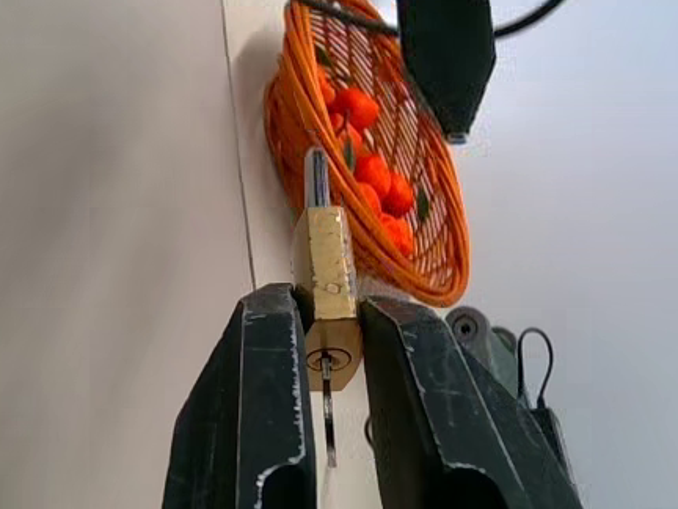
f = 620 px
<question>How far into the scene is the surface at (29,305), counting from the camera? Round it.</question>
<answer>9 inches</answer>
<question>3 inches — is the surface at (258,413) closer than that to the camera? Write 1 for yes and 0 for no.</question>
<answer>1</answer>
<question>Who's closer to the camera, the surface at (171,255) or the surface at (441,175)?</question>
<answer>the surface at (171,255)</answer>
